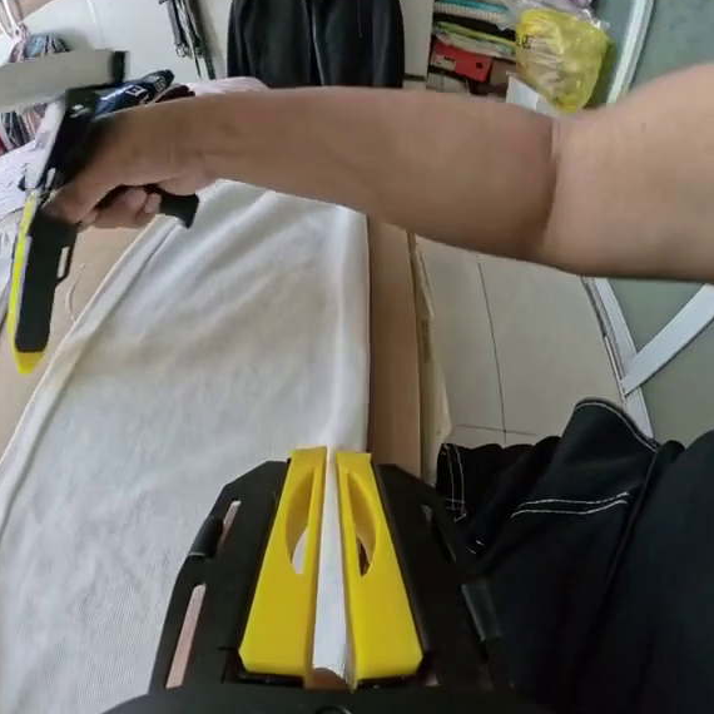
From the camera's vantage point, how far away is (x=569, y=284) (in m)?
1.69

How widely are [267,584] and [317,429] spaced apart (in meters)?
0.20

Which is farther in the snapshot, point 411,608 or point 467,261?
point 467,261

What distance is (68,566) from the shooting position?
177 millimetres

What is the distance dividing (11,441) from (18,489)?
0.183 ft

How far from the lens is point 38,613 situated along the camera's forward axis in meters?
0.15

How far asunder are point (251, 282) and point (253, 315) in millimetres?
46

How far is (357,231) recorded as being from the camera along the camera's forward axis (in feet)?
1.32

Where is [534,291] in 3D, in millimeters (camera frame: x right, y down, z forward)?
(846, -349, 1618)

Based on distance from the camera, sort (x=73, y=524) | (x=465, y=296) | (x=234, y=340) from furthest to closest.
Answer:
(x=465, y=296) > (x=234, y=340) > (x=73, y=524)

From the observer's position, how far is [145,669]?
0.14m

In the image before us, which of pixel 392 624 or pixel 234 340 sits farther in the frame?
pixel 234 340

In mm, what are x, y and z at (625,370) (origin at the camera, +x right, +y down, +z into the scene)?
(1162, -17, 1309)

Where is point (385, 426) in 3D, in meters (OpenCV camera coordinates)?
(0.022, 0.052, 0.268)

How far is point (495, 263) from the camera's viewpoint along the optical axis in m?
1.68

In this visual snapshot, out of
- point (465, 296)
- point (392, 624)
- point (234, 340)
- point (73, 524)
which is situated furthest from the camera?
point (465, 296)

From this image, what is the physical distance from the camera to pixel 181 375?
28.1cm

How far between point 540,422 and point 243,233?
1.21 meters

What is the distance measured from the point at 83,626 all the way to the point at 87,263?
42.9 centimetres

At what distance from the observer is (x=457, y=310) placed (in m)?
1.48

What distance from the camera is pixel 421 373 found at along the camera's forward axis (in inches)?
11.92

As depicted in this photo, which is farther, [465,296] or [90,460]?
[465,296]

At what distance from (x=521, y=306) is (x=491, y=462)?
1.42 metres
